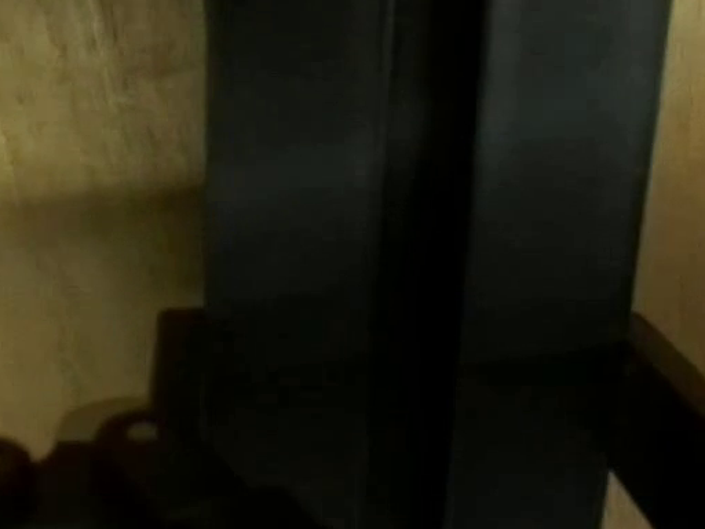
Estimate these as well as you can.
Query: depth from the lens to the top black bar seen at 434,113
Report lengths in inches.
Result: roughly 6.1 in
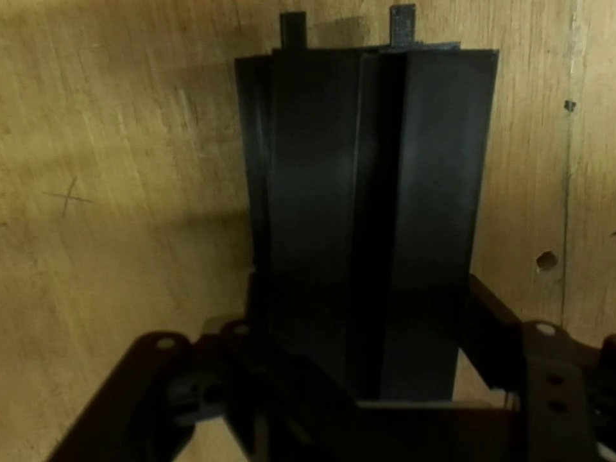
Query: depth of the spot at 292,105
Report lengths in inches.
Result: roughly 5.3 in
